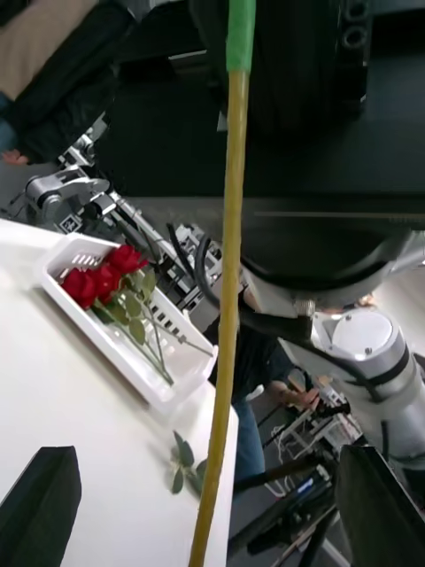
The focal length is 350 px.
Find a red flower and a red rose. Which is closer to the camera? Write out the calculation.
Red flower: at (106, 280), depth ≈ 70.6 cm
Red rose: at (126, 259), depth ≈ 78.7 cm
Compare the depths: 70.6 < 78.7
Closer: red flower
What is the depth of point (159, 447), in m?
0.554
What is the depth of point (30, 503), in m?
0.084
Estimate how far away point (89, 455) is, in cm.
42.4
